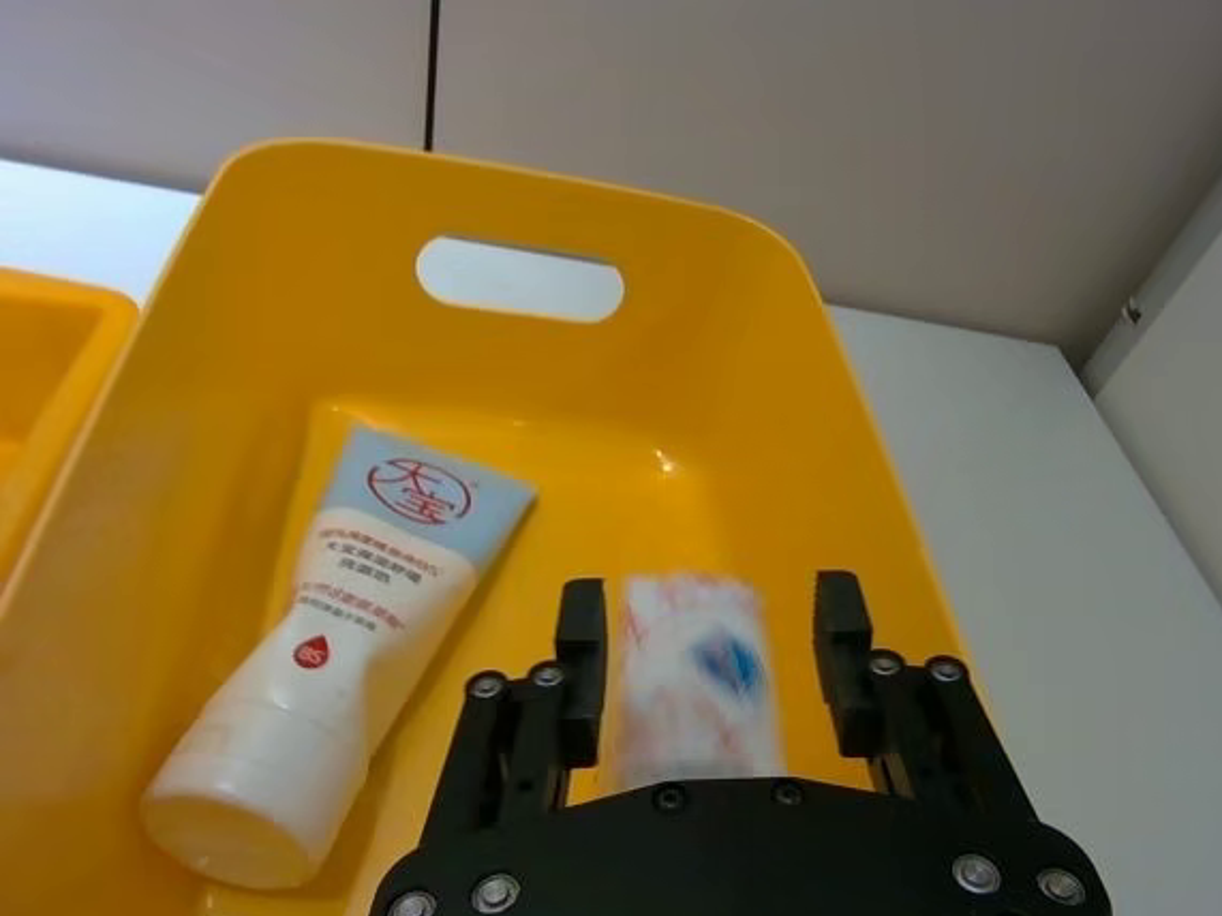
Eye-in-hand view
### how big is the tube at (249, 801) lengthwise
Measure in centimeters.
It's about 14.8 cm long.

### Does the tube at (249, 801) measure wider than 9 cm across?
No

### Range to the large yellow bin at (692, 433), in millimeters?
340 mm from the camera.

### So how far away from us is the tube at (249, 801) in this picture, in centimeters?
Looks like 18.4 cm.

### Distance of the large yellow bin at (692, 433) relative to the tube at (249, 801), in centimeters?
Estimated: 20.8 cm.

